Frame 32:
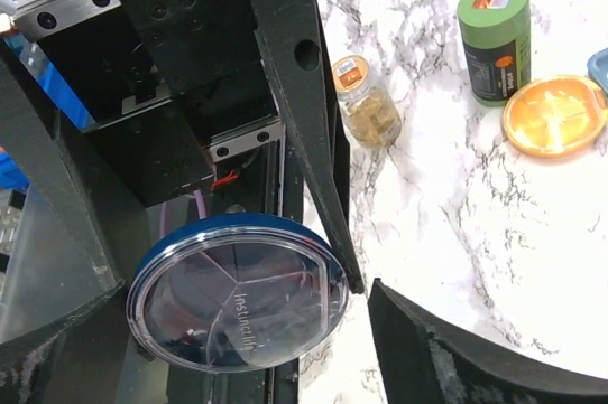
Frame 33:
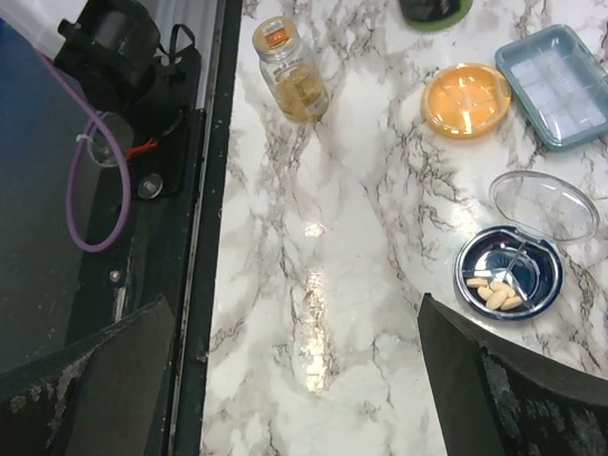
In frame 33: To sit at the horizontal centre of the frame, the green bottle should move left.
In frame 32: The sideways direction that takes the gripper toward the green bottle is right.
